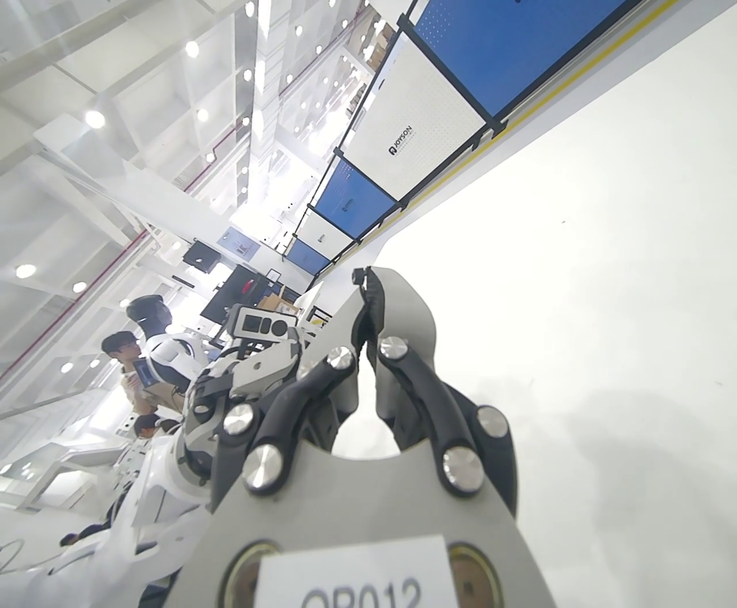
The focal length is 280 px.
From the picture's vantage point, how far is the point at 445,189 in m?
2.520

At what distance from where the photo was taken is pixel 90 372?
18.987ft

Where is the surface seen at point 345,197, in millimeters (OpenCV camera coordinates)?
(-379, -1298, 3661)

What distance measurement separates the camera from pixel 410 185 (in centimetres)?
310.1

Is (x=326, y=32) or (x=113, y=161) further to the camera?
(x=326, y=32)

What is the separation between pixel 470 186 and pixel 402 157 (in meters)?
2.586

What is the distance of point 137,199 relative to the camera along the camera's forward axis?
15.770 ft

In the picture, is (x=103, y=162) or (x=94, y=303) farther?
(x=94, y=303)

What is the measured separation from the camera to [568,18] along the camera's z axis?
5.130 feet

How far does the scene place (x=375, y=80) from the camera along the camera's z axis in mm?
2268

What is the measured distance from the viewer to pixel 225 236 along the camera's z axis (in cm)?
532.3

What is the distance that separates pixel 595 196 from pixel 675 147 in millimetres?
62

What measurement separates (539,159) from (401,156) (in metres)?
2.722

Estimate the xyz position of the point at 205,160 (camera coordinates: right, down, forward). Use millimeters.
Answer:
(-4223, -3227, 6433)

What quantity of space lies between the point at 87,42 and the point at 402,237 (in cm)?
655.6

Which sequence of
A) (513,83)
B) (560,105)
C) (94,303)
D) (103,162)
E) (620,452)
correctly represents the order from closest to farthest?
(620,452) → (560,105) → (513,83) → (103,162) → (94,303)

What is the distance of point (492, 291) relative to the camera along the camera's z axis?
32.2 cm

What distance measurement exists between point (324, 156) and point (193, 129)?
3.013 meters

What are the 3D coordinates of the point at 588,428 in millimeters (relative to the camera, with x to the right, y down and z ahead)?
(142, 92, 171)

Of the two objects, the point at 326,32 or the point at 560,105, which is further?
the point at 326,32

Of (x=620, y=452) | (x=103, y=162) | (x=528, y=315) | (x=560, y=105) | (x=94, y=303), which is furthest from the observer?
(x=94, y=303)

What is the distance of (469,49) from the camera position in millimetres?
1862

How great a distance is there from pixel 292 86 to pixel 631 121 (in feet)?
26.703
